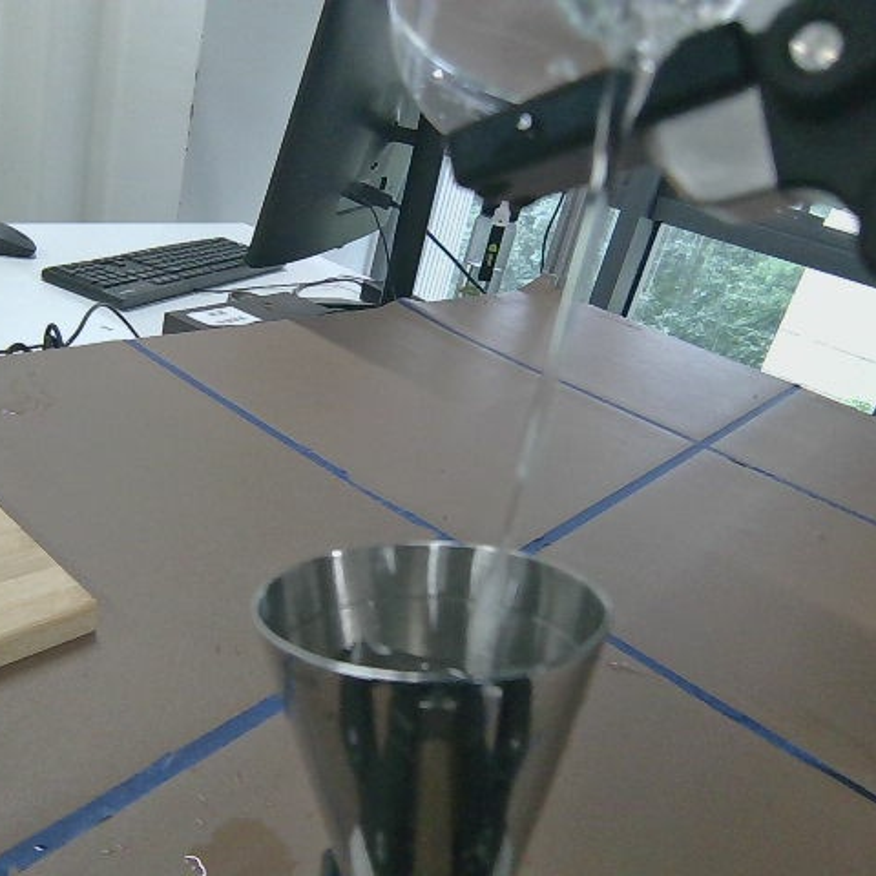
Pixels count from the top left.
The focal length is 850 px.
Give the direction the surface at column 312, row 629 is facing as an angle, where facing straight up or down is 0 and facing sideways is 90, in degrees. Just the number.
52

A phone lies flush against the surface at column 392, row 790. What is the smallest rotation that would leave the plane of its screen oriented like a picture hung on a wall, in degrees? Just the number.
7

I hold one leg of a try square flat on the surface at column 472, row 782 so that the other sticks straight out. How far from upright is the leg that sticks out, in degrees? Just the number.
89

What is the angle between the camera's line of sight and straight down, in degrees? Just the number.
67

